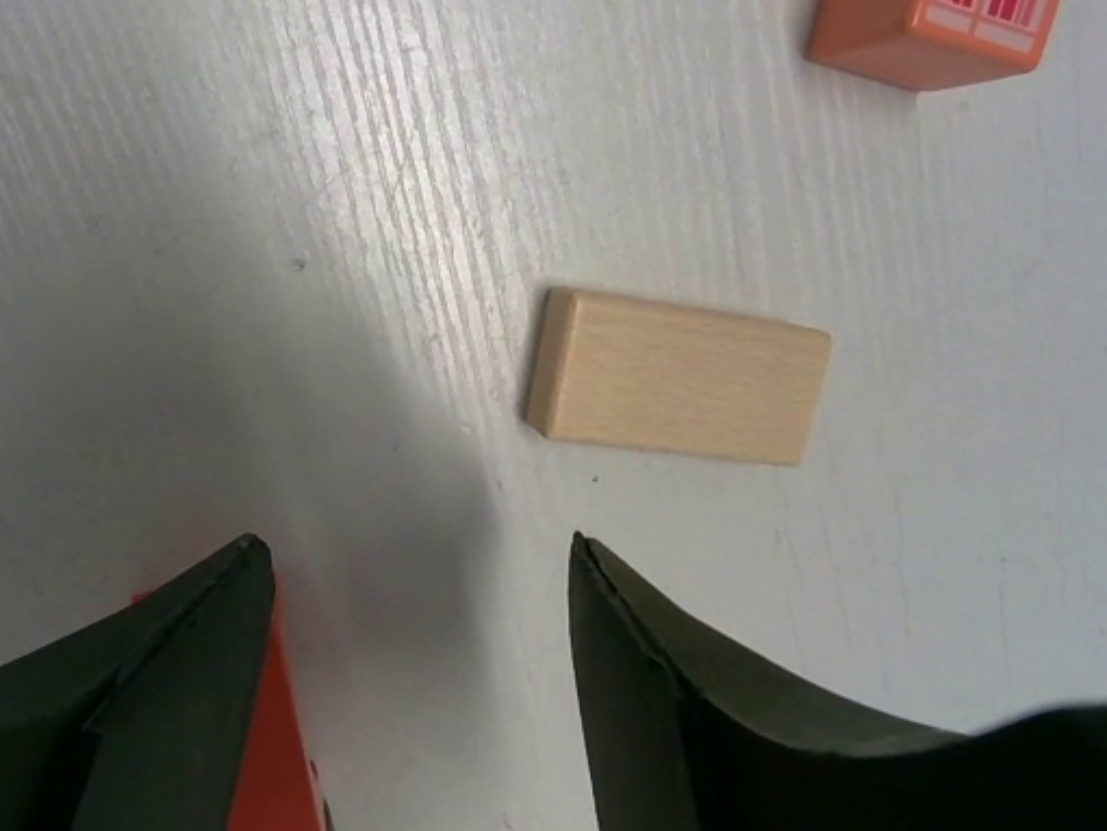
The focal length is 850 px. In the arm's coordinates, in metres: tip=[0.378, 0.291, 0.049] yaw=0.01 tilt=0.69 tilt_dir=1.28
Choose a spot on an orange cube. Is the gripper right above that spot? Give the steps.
Orange cube: at (927, 7)
Going straight down, the gripper lands at: (388, 502)
Gap right in the picture: about 0.089 m
Gap up in the picture: about 0.094 m
Picture right, in the arm's axes = (cos(yaw), sin(yaw)) = (cos(0.01), sin(0.01)) = (1.000, 0.010)
Picture up, in the arm's axes = (-sin(yaw), cos(yaw)) = (-0.010, 1.000)
Move = gap right * picture right + gap up * picture up = 0.089 * (1.000, 0.010) + 0.094 * (-0.010, 1.000) = (0.088, 0.095) m
Goal = tip + move = (0.378, 0.291) + (0.088, 0.095) = (0.466, 0.386) m
Length of the move = sqrt(0.088^2 + 0.095^2) = 0.129 m
Lined up (within 0.02 m)? 0.129 >= 0.02, so no
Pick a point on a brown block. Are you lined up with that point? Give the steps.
Brown block: at (650, 376)
Going straight down, the gripper lands at: (388, 502)
Gap right in the picture: about 0.050 m
Gap up in the picture: about 0.028 m
Picture right, in the arm's axes = (cos(yaw), sin(yaw)) = (cos(0.01), sin(0.01)) = (1.000, 0.010)
Picture up, in the arm's axes = (-sin(yaw), cos(yaw)) = (-0.010, 1.000)
Move = gap right * picture right + gap up * picture up = 0.050 * (1.000, 0.010) + 0.028 * (-0.010, 1.000) = (0.050, 0.029) m
Goal = tip + move = (0.378, 0.291) + (0.050, 0.029) = (0.428, 0.320) m
Length of the move = sqrt(0.050^2 + 0.029^2) = 0.058 m
Lined up (within 0.02 m)? 0.058 >= 0.02, so no
